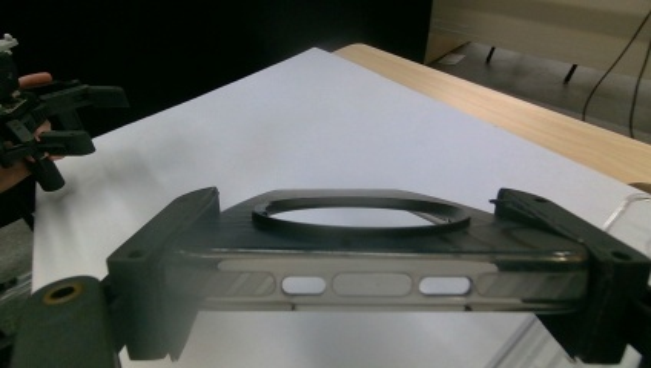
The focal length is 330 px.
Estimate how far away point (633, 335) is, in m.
0.06
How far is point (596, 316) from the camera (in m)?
0.07
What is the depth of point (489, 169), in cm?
33.9
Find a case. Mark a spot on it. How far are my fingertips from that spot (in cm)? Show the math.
Where the fingertips would meet: at (351, 208), depth ~ 11.2 cm
Case: at (361, 284), depth ~ 6.5 cm
Ahead = object depth - fingertip depth = 6.5 - 11.2 = -4.7 cm
Right of the fingertips ~ -0.2 cm
Down from the fingertips ~ 1.1 cm
Straight-line distance = sqrt(ahead**2 + right**2 + down**2) = sqrt((-4.7)**2 + (-0.2)**2 + 1.1**2) = 4.8 cm
